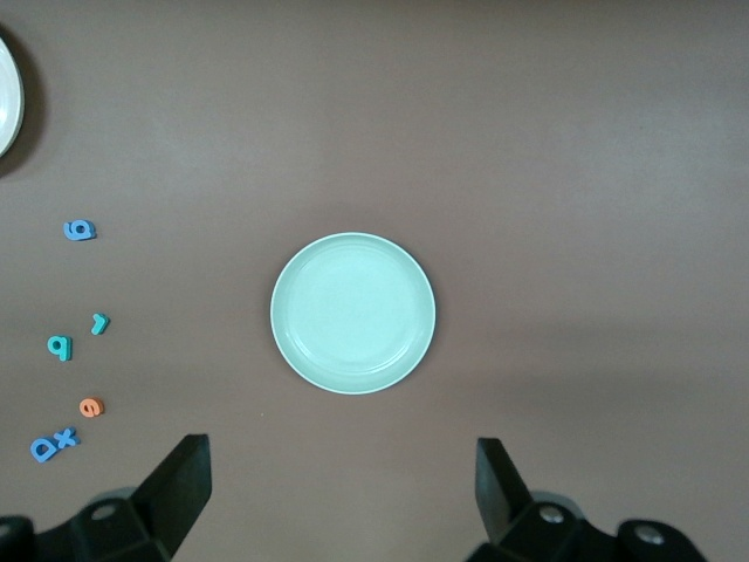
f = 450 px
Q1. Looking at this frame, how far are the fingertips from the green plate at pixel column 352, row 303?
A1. Around 0.404 m, I'd say.

